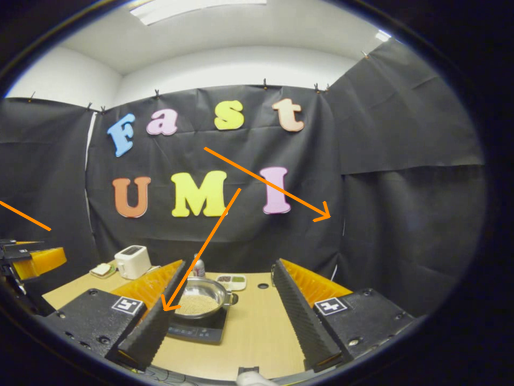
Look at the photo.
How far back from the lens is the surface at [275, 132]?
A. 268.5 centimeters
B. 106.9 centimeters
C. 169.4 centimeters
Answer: B
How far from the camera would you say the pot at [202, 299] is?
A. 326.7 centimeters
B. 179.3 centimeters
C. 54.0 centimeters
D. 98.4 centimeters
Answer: C
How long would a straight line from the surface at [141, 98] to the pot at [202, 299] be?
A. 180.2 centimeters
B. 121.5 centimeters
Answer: A
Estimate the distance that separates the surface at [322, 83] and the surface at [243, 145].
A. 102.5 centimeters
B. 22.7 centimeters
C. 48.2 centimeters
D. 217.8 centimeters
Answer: A
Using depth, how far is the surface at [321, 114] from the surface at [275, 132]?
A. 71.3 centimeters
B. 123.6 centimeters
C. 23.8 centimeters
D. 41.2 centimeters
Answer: D
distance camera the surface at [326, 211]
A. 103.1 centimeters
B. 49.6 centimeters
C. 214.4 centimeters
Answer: A
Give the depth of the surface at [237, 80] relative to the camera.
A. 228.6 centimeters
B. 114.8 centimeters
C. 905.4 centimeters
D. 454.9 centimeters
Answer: B
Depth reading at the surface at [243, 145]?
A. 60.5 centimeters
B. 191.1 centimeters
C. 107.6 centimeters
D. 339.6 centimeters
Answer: C
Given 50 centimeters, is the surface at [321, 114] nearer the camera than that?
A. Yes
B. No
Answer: B
